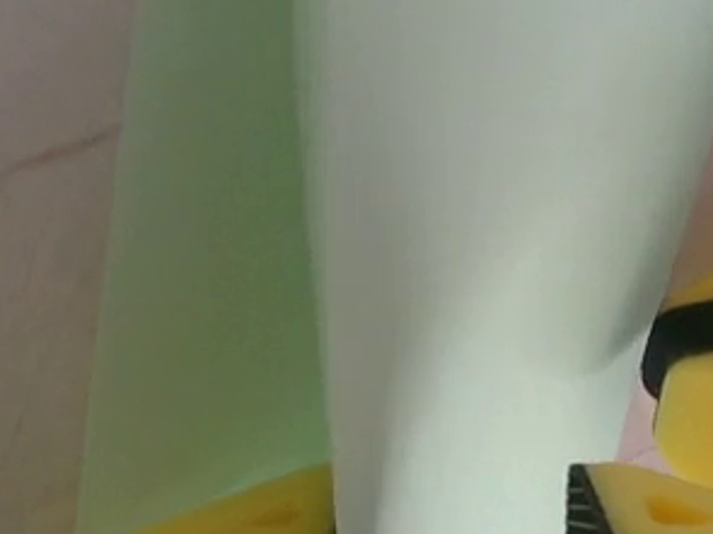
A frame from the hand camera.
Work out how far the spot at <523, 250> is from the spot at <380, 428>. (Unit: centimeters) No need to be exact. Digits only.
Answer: 3
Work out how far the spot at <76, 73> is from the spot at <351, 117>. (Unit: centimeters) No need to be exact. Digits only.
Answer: 3
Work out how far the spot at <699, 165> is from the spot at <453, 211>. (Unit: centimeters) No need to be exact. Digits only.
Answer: 6
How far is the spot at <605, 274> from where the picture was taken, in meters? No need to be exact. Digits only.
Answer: 0.13
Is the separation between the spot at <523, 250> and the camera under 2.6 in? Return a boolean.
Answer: False
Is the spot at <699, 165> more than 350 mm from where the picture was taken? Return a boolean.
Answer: False
